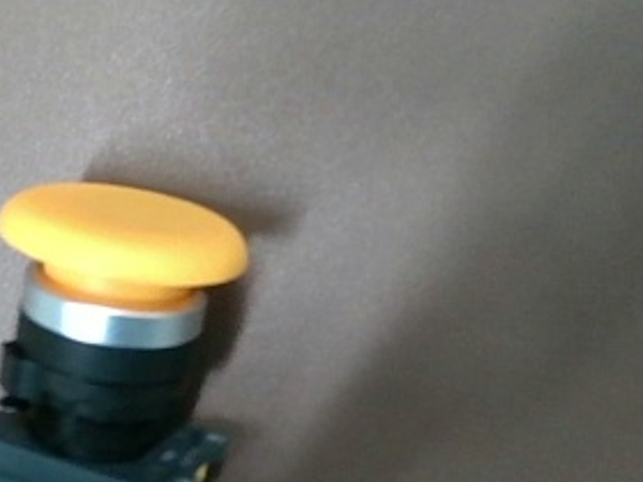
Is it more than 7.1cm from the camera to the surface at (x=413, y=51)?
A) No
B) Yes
B) Yes
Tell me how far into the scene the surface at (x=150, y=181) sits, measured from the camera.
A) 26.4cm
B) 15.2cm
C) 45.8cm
B) 15.2cm
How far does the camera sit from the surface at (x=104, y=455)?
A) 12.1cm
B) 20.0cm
A) 12.1cm
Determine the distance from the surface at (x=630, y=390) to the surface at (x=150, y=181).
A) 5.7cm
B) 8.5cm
B) 8.5cm
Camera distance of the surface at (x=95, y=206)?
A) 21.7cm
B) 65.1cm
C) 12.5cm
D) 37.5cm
C) 12.5cm
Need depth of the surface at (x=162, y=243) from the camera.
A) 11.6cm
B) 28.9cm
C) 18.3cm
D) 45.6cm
A) 11.6cm
